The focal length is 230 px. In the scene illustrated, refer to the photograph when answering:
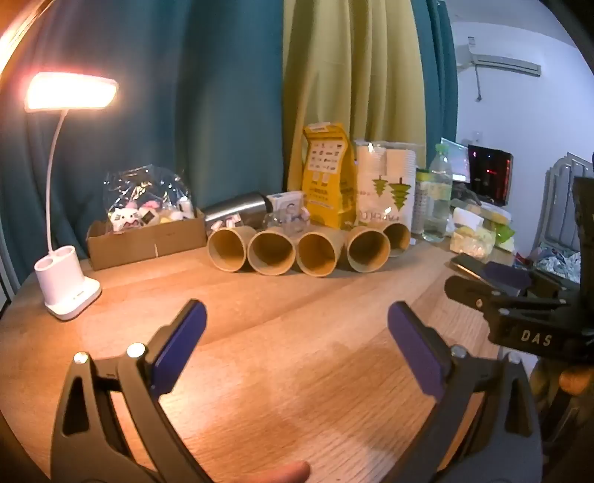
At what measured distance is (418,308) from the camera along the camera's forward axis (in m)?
0.272

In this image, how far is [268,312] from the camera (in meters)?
0.274

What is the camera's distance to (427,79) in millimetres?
811

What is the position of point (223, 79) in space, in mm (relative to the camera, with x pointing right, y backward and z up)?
(-161, -392, 361)

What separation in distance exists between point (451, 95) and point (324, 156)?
1.415 m

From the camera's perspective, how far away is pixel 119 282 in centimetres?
29.7

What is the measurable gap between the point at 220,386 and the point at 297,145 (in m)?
0.564

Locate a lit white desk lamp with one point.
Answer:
[69,294]

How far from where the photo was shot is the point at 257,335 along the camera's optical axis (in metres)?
0.234

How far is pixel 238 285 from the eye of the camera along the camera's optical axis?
32.8 cm

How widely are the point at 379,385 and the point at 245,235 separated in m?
0.279

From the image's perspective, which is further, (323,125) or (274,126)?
(274,126)

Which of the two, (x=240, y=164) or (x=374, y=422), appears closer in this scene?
(x=374, y=422)

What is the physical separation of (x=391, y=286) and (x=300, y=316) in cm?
15.7

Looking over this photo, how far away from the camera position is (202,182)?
0.482 metres

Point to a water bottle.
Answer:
(438, 193)

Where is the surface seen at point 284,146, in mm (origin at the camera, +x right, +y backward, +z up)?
(-30, -594, 266)

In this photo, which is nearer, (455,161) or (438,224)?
(438,224)

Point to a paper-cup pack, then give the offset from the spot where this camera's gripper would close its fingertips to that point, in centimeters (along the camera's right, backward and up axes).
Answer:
[386,182], offset (20.2, -33.6, 16.7)

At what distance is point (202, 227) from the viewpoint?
442mm

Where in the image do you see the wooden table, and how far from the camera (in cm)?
[297,372], 19.0 cm

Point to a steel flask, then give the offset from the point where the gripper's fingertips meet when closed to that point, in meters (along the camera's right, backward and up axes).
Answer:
(238, 212), offset (-0.128, -0.362, 0.101)

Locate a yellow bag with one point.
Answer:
(329, 182)
